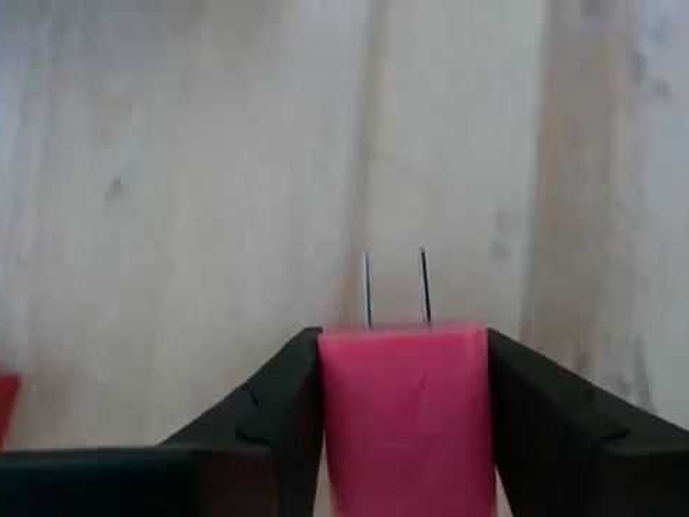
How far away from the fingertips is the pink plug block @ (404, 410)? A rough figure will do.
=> Roughly 3 centimetres.
